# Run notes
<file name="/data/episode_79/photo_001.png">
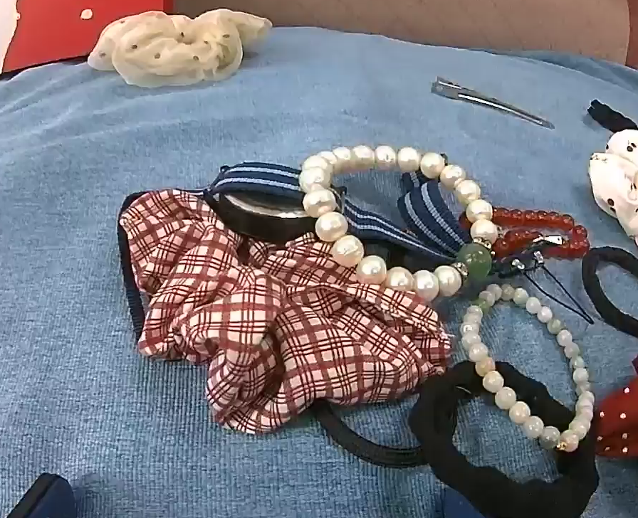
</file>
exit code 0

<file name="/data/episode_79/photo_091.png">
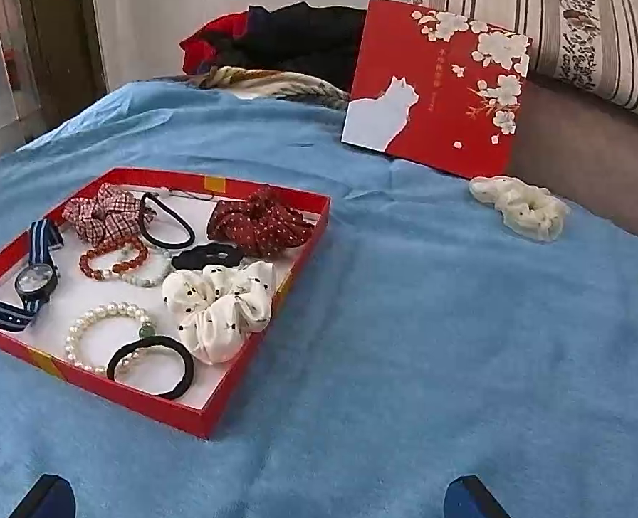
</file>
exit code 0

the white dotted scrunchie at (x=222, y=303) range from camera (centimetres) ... 26.3
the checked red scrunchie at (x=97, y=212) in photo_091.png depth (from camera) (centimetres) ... 38.3
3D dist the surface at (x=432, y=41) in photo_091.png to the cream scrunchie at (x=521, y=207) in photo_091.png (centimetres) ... 26.1
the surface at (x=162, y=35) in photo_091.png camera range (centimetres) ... 106.5
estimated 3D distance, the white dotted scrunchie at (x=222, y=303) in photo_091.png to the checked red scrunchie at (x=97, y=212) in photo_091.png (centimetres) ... 20.7
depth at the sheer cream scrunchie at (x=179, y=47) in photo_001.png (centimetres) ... 25.9
